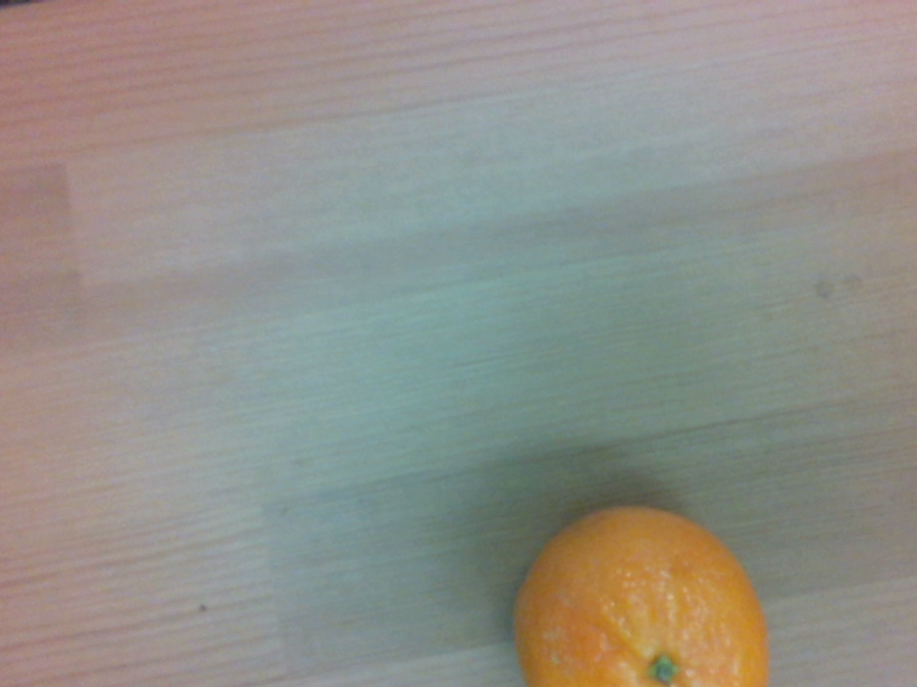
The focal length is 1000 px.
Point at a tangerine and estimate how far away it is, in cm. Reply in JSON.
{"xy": [640, 626], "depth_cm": 18.5}
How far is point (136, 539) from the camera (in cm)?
22.1
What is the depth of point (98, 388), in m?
0.22
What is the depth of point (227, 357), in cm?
22.3
